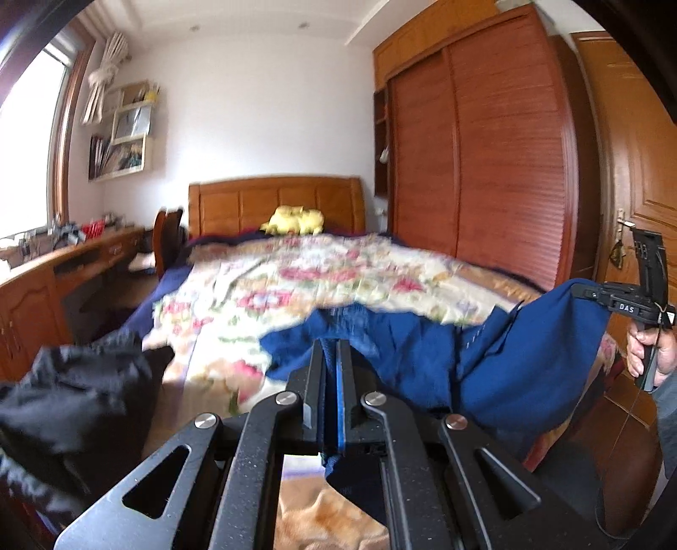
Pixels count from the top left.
point (181, 109)/the floral blanket located at (321, 288) farther from lens = point (181, 109)
point (214, 165) depth value = 1.77 metres
lens-to-point (124, 155) distance = 1.32 metres
